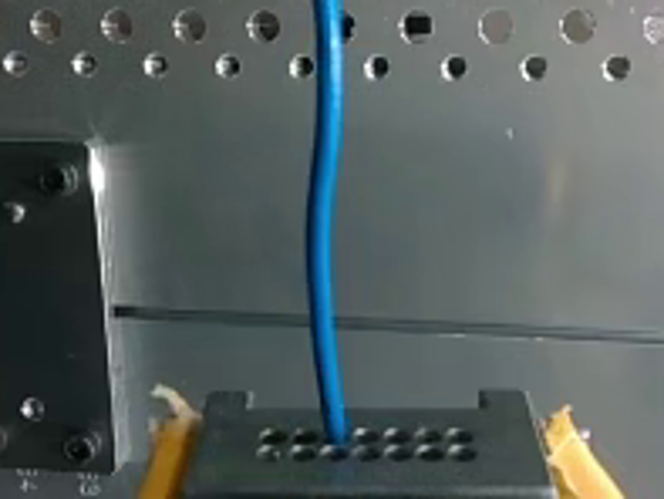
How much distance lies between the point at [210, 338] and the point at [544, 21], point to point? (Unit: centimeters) Looks like 12.6 centimeters.
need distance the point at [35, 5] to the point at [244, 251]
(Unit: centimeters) 8.6 centimeters or so.
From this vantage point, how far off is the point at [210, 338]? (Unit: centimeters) The depth is 29.2 centimeters.
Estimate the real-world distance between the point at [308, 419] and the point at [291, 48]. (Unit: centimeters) My estimate is 16.6 centimeters.
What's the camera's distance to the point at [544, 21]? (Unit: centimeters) Estimated at 25.6 centimeters.
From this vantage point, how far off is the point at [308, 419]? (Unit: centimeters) 11.9 centimeters.
